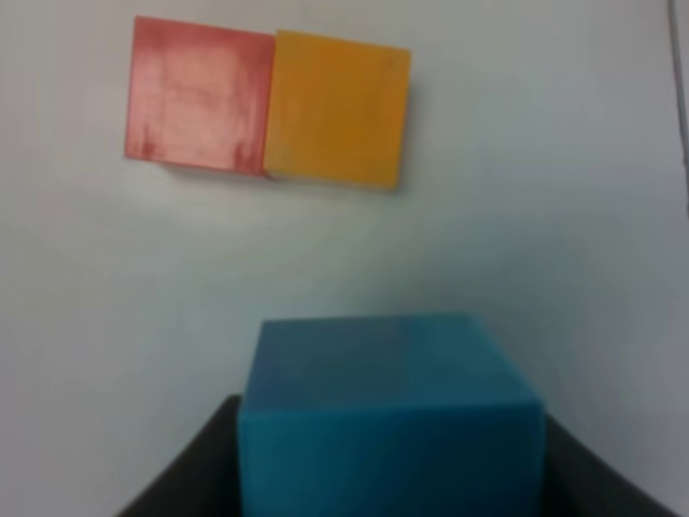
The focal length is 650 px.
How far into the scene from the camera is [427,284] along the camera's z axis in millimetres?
239

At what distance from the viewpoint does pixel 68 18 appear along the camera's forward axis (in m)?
0.23

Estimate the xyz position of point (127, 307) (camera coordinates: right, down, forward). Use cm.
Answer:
(-7.7, 1.7, 23.2)

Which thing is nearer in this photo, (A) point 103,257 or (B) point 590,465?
(B) point 590,465

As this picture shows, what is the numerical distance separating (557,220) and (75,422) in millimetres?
186

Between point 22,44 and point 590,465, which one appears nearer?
point 590,465

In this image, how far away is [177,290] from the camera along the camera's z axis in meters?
0.23

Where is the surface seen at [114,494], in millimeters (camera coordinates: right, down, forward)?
(-34, 34, 96)

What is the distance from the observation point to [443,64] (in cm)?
23.5

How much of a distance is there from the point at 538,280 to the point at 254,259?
104 millimetres

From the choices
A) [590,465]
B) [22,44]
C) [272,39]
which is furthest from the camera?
[22,44]

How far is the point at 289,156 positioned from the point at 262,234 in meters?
0.04

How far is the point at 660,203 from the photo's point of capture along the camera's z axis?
0.24m

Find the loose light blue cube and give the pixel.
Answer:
(388, 415)

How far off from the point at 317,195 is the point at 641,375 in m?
0.14

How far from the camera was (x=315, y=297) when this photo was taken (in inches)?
9.33

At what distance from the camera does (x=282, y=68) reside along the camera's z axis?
0.643 ft

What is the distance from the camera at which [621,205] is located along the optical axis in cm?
24.1
